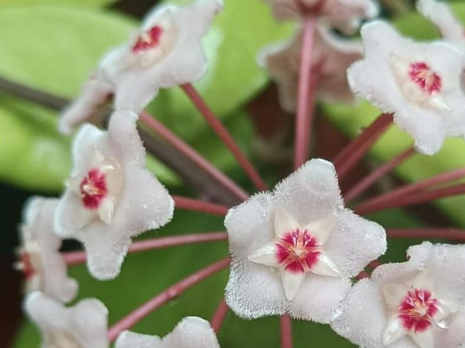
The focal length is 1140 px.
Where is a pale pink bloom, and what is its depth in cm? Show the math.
Position in the image: (110, 194)
Opposite edges: (102, 278), (117, 112)
Size in the image = √((117 − 102)² + (278 − 112)²) = 167 px
True size ≈ 1.6 cm
Depth = focal length × true size ÷ size in the image = 1140 × 1.6 ÷ 167 = 10.9 cm
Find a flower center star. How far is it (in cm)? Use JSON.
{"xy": [297, 251], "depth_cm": 10.4}
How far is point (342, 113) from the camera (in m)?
0.15
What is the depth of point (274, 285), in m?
0.11
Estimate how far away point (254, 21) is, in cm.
15.3
